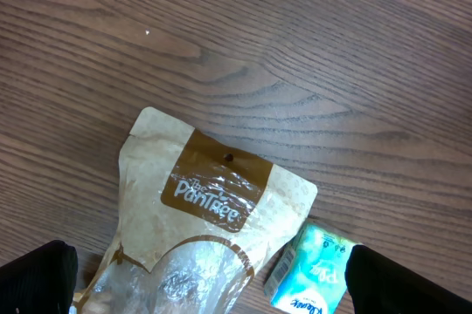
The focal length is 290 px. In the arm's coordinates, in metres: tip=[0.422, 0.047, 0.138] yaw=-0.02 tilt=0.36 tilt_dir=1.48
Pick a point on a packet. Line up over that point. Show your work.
Packet: at (214, 205)
Spot straight below the gripper: (203, 186)
Gap right in the image ≈ 0.008 m
Gap up in the image ≈ -0.015 m
Image right, in the arm's axes = (cos(yaw), sin(yaw)) = (cos(-0.02), sin(-0.02)) = (1.000, -0.020)
Image up, in the arm's axes = (-sin(yaw), cos(yaw)) = (0.020, 1.000)
Move = gap right * image right + gap up * image up = 0.008 * (1.000, -0.020) + (-0.015) * (0.020, 1.000) = (0.008, -0.015) m
New position = tip + move = (0.422, 0.047) + (0.008, -0.015) = (0.430, 0.032) m
Length of the move = sqrt(0.008^2 + (-0.015)^2) = 0.017 m
Already lined up (within 0.02 m)? 0.017 < 0.02, so yes
